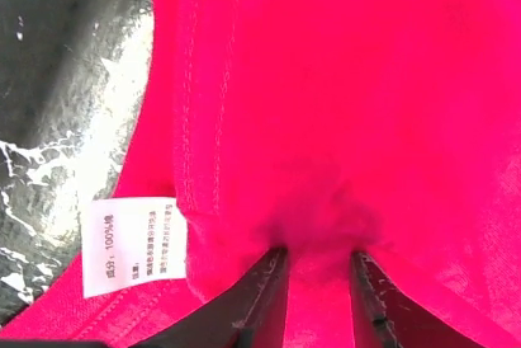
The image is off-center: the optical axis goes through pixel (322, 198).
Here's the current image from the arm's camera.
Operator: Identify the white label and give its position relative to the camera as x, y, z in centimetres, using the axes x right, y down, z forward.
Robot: [-5.3, 1.1, 13.7]
